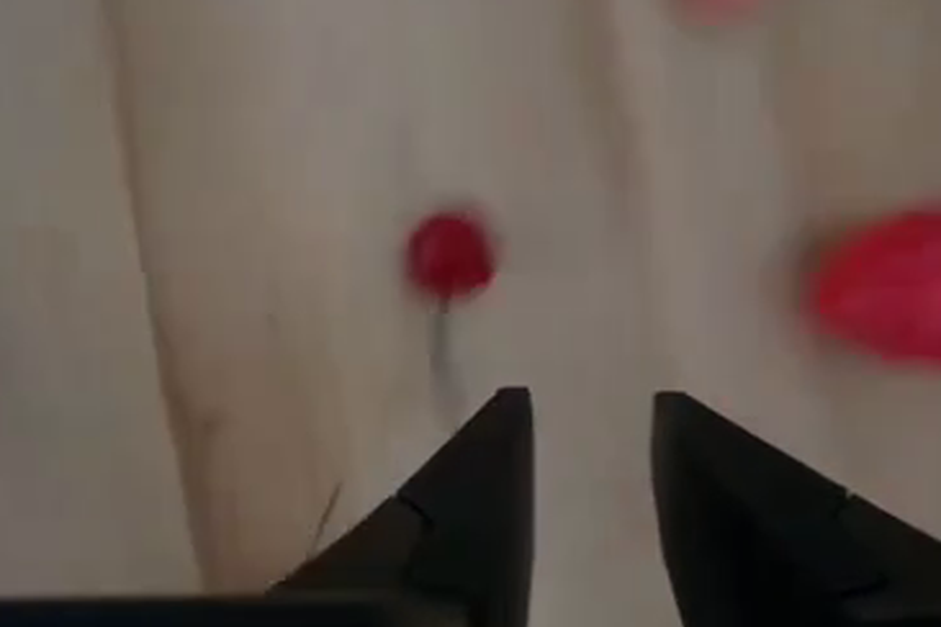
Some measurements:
[request] If a card slides sideways across the lens and the small red cherry at pixel (451, 247) is still visible after the large red oval fruit at pixel (937, 286) is hidden, which side did the card come from, left or right?
[reply] right
[request] Would the large red oval fruit at pixel (937, 286) mostly fit inside a crop of the image's right half?
[reply] yes
